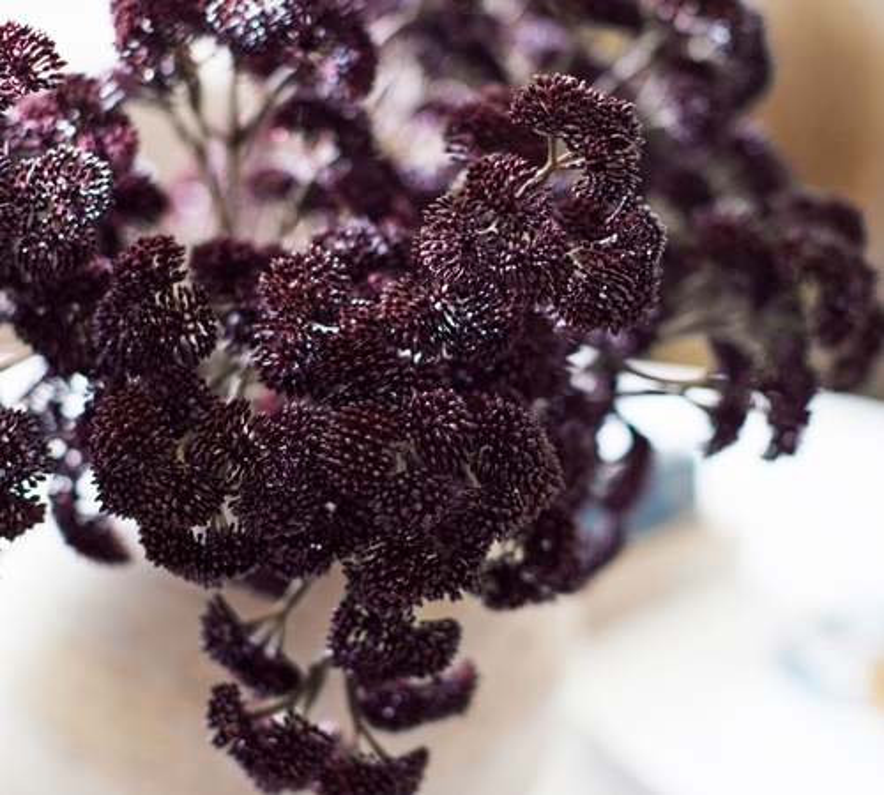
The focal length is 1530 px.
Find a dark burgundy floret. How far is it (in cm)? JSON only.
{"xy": [152, 311], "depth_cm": 37.9}
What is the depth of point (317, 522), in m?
0.373
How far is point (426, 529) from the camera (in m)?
0.366
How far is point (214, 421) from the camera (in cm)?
36.8
